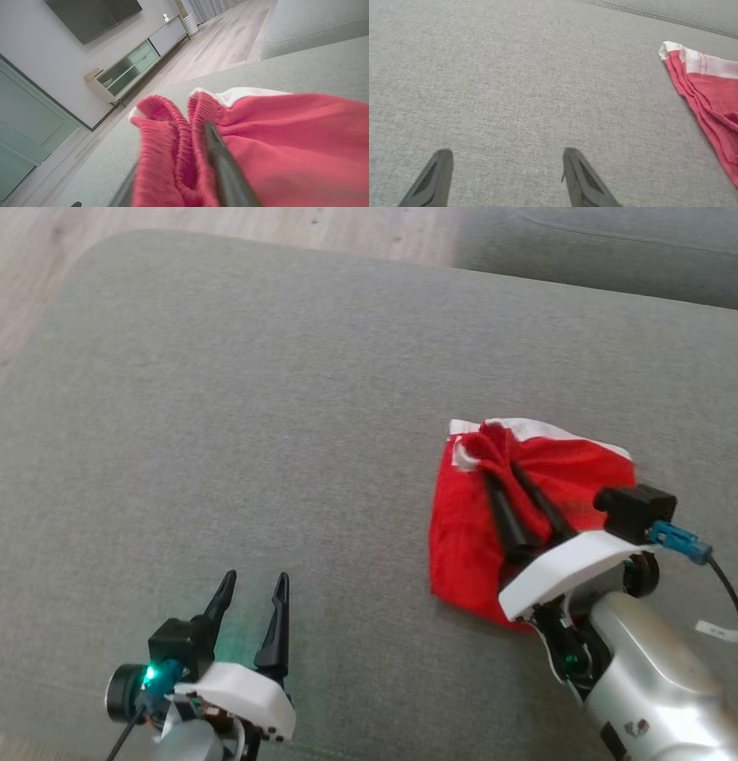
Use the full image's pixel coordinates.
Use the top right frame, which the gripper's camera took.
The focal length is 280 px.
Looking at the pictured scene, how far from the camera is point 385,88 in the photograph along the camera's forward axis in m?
0.159

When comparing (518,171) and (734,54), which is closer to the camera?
(518,171)

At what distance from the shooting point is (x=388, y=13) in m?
0.231

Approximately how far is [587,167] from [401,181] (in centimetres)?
8.7

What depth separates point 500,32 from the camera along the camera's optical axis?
24.6 cm

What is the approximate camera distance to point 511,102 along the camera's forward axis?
0.178 m

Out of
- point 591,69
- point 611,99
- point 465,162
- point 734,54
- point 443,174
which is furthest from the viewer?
point 734,54

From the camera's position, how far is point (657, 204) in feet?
0.493

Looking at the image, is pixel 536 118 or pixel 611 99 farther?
pixel 611 99

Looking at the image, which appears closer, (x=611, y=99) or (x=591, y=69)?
(x=611, y=99)

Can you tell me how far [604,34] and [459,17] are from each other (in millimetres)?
142

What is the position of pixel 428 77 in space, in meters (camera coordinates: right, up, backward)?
(-0.081, 0.018, -0.176)

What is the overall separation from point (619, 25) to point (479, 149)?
24.5cm

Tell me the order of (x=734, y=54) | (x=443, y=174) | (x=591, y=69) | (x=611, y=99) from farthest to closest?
(x=734, y=54)
(x=591, y=69)
(x=611, y=99)
(x=443, y=174)

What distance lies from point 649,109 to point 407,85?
0.164 m

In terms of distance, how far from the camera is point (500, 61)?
0.691 feet

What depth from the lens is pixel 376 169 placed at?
120 millimetres

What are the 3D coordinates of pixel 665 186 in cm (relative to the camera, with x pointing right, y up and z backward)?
(6.1, -4.6, -16.0)

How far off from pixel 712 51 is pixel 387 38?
322mm

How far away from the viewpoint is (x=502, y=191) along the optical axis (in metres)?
0.130

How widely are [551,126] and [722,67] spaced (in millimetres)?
174

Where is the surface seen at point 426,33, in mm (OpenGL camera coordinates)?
(-100, 56, -216)

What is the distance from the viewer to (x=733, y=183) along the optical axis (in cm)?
17.5
